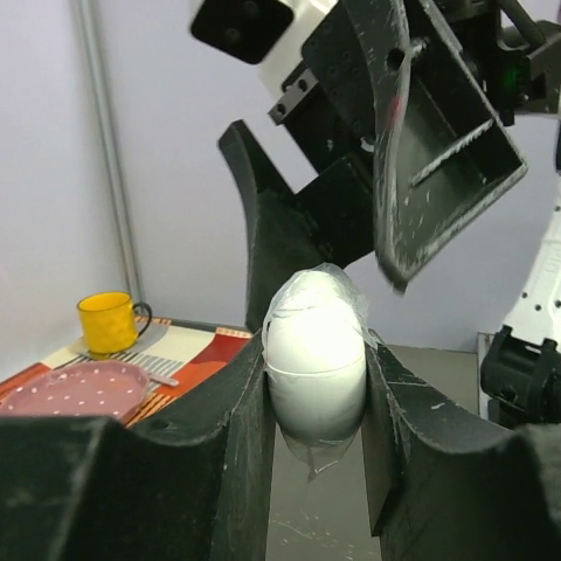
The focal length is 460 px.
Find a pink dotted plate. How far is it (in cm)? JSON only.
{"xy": [105, 386], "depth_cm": 67.5}
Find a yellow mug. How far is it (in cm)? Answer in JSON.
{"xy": [105, 312], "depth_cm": 76.0}
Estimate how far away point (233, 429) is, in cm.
8.3
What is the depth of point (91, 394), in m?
0.66
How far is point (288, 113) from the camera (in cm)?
23.6
